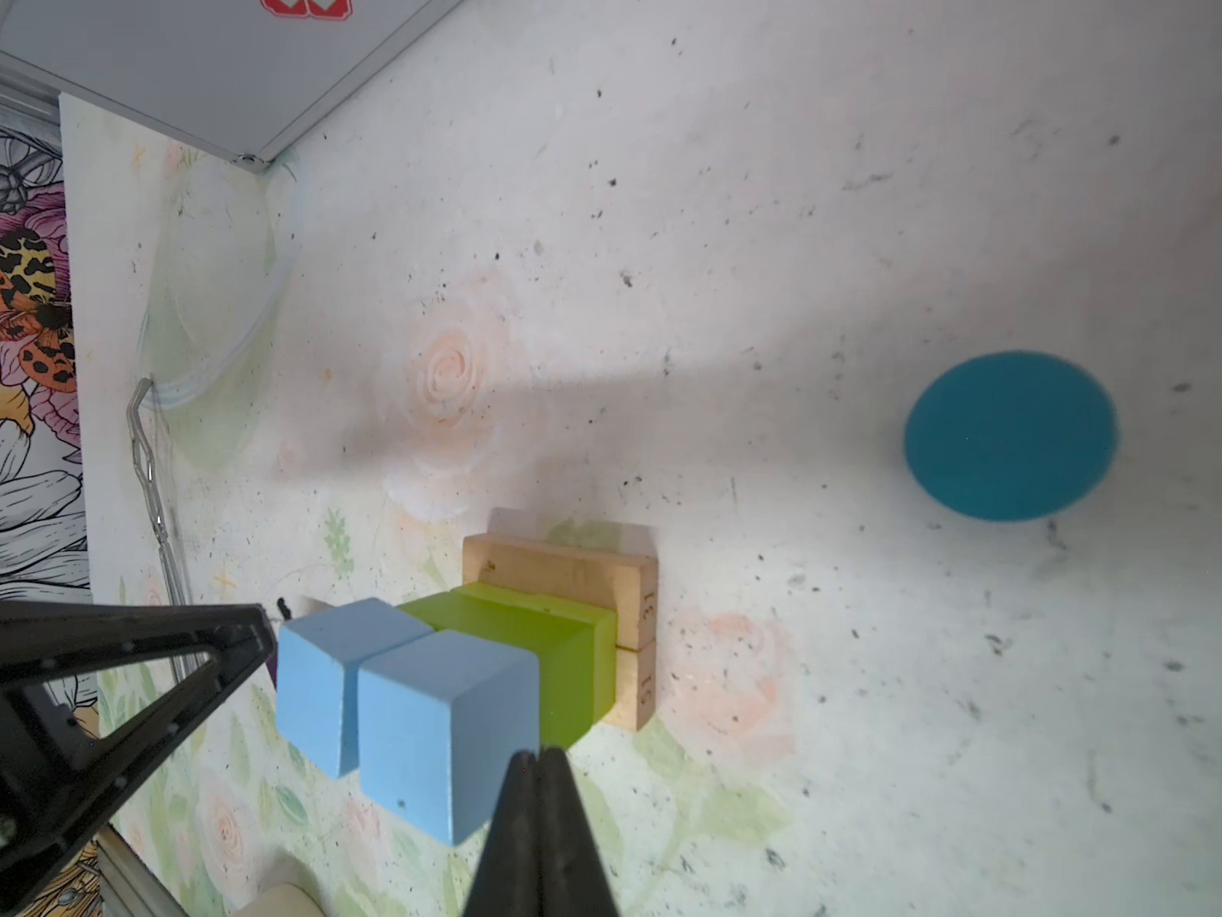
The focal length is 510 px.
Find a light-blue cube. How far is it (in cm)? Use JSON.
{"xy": [447, 692], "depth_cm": 10.4}
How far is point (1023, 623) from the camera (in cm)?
11.8
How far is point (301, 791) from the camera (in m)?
0.31
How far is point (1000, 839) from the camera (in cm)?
12.2
